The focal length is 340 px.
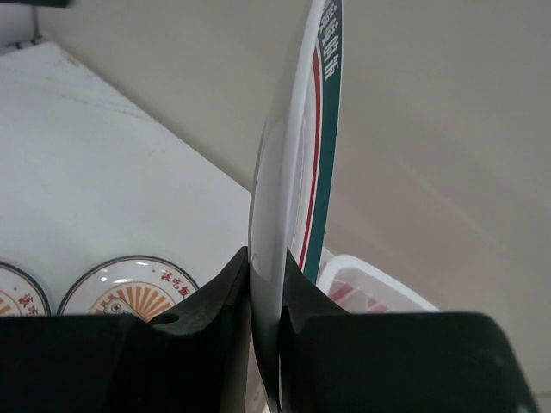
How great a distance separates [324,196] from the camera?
0.638 ft

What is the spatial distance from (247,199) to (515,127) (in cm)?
40.4

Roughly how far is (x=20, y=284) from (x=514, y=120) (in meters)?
0.594

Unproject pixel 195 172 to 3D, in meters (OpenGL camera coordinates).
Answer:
(-0.144, 0.063, -0.597)

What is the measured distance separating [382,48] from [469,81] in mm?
105

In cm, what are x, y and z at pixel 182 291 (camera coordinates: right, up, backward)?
(-13.1, -11.3, -46.6)

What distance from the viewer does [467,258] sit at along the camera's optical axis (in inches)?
20.61

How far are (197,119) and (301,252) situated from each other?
465 mm

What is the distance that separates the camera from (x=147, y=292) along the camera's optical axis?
1.468 feet

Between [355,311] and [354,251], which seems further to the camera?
[354,251]

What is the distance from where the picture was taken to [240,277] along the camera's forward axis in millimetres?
105

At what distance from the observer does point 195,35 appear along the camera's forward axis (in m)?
0.496

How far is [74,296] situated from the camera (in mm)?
400

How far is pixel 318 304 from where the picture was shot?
0.271 feet

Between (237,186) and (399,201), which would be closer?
(399,201)

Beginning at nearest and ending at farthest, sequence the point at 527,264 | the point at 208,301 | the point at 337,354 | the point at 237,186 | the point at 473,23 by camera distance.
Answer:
the point at 337,354 < the point at 208,301 < the point at 473,23 < the point at 527,264 < the point at 237,186

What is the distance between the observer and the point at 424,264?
1.865 feet

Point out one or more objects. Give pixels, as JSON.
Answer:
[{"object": "green-red rimmed plate", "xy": [293, 172]}]
